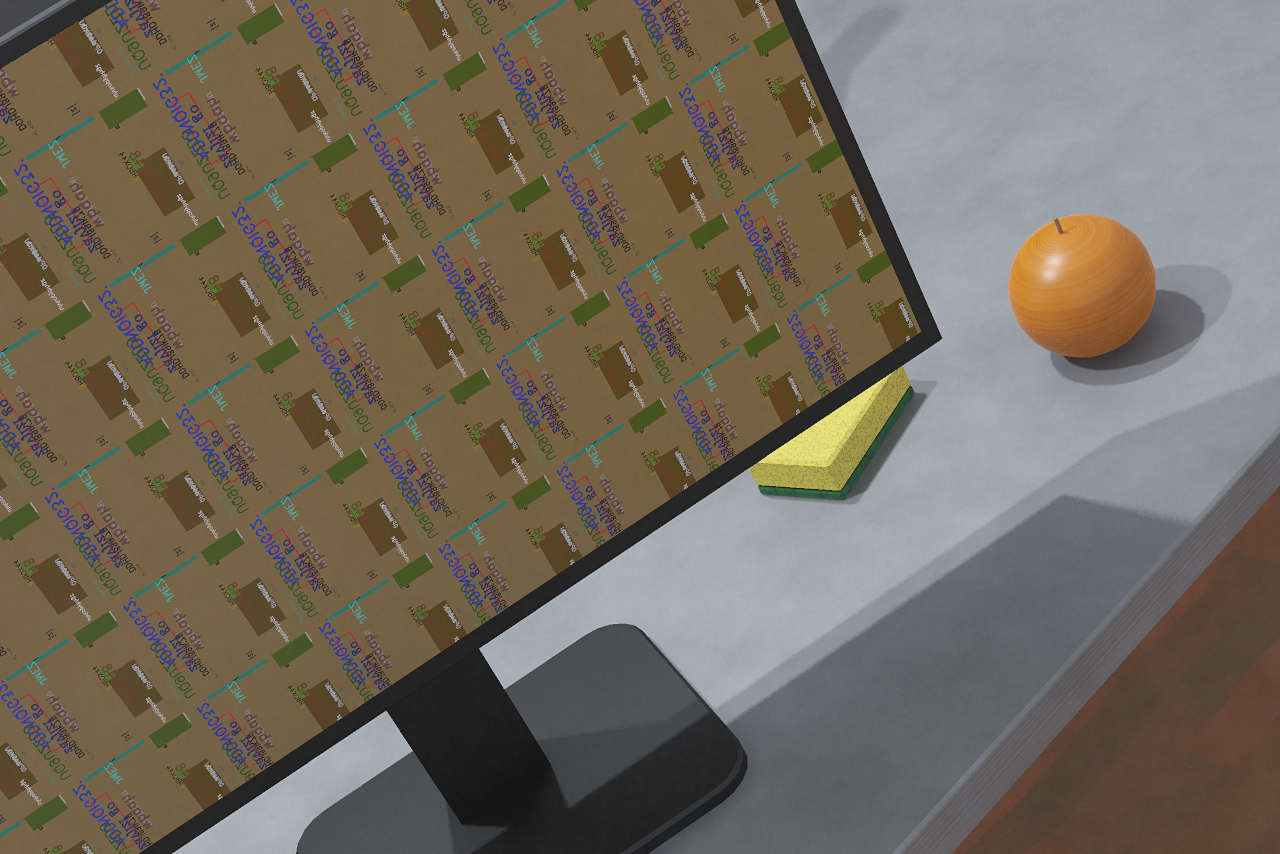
the surface at (858, 389) range from camera ... 1.26 m
measured depth of the surface at (959, 265) ... 1.51 m
the surface at (388, 847) depth (from camera) ... 1.29 m
